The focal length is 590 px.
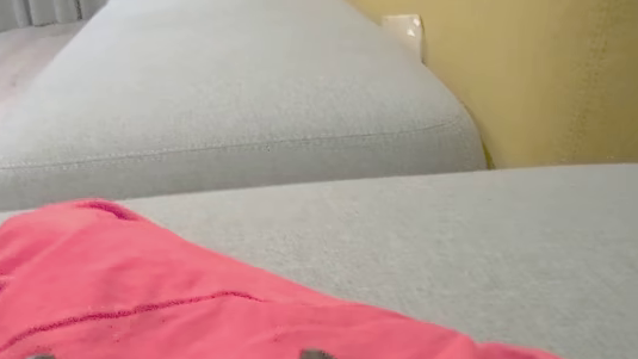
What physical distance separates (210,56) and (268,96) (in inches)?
6.08

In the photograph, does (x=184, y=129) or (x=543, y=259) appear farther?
(x=184, y=129)

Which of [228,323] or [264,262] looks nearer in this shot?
[228,323]

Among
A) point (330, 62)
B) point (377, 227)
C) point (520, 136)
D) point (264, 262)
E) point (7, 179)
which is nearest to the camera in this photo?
point (264, 262)

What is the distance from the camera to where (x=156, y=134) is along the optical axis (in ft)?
2.015

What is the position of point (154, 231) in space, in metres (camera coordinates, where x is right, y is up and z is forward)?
(-0.055, -0.016, 0.197)

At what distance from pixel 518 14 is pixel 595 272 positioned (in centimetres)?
40.0

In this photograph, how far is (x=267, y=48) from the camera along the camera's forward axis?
81.7 cm

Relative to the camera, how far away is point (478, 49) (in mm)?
744

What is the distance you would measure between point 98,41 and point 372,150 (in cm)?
54.7

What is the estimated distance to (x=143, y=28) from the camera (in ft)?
3.168

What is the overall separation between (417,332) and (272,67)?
1.949 feet

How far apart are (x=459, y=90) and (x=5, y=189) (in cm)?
53.3

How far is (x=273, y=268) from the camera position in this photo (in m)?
0.300

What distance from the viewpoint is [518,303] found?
0.281m

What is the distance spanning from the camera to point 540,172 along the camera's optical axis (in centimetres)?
45.1

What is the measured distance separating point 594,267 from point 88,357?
250 millimetres

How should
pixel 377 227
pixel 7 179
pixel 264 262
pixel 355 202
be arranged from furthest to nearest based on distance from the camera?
pixel 7 179 → pixel 355 202 → pixel 377 227 → pixel 264 262

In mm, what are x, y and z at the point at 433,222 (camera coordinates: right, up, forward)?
(62, -25, 358)

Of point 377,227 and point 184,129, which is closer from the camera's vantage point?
point 377,227

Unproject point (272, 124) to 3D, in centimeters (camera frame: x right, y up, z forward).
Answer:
(-4.8, 5.4, 62.9)

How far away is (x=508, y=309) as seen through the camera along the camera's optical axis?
0.901 ft

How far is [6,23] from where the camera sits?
3426mm
